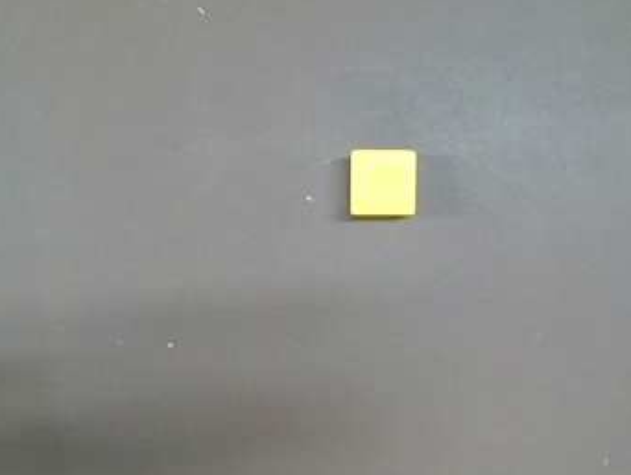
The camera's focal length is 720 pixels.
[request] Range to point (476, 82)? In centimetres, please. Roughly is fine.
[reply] roughly 58 cm
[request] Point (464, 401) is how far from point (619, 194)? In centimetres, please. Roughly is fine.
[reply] roughly 21 cm
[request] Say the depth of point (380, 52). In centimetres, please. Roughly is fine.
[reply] roughly 59 cm
